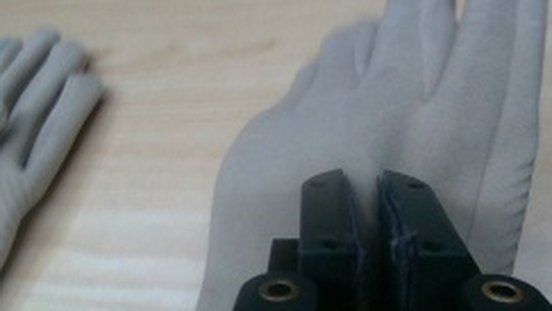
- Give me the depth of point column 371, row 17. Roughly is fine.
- 0.24m
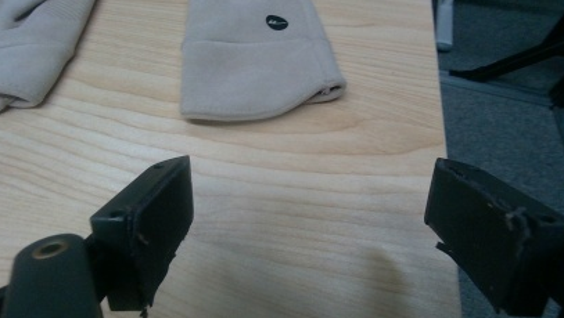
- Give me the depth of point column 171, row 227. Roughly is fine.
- 0.08m
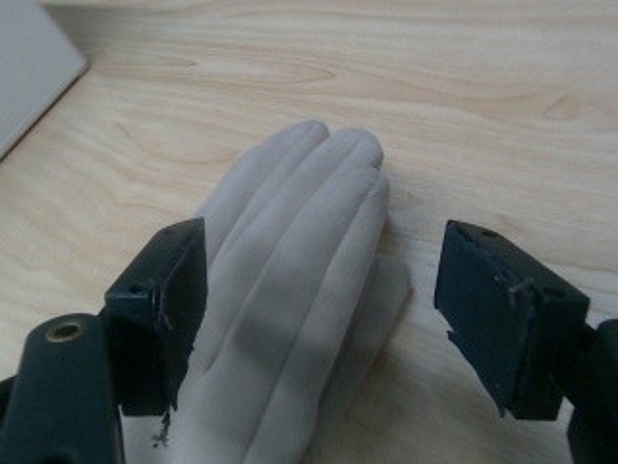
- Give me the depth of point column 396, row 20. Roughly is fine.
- 0.23m
